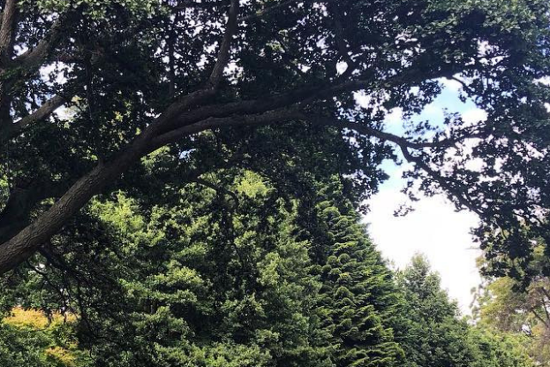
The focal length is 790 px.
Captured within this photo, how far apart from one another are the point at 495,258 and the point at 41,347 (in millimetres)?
15732

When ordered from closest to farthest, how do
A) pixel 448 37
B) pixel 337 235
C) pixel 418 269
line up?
pixel 448 37 < pixel 337 235 < pixel 418 269

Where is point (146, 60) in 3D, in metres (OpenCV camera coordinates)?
(-2.09, -1.96, 12.85)

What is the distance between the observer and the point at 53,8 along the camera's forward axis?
31.7ft

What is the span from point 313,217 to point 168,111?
4350 mm

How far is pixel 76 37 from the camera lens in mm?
11511

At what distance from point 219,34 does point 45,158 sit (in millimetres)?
3940

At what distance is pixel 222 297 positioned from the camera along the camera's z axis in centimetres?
1747

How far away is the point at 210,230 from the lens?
16.7m

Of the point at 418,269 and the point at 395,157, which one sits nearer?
the point at 395,157

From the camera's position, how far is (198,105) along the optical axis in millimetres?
13011

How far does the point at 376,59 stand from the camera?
12.5 metres

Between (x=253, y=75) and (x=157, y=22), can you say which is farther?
(x=253, y=75)

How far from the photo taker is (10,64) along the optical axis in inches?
514

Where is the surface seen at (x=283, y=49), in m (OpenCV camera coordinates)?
(0.13, -2.26, 13.84)

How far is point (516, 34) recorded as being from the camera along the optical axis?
11.2 meters

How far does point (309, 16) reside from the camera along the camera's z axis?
1292 centimetres

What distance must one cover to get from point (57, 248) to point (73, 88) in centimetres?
401

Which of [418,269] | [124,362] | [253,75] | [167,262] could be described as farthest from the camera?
[418,269]

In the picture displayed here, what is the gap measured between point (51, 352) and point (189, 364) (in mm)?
4717

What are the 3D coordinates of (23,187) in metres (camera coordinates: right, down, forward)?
(-4.63, 0.08, 14.27)

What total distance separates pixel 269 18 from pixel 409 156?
3.54 meters

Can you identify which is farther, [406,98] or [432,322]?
[432,322]
